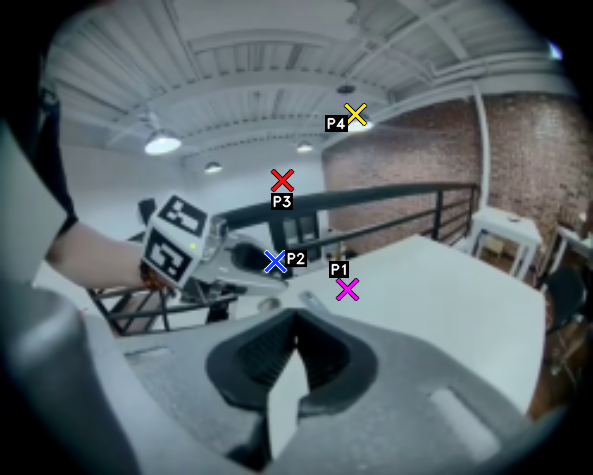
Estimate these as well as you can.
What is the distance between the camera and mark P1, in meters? 0.346
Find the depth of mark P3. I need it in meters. 4.708
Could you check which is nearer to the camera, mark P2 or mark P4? mark P2
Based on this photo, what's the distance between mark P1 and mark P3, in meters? 4.945
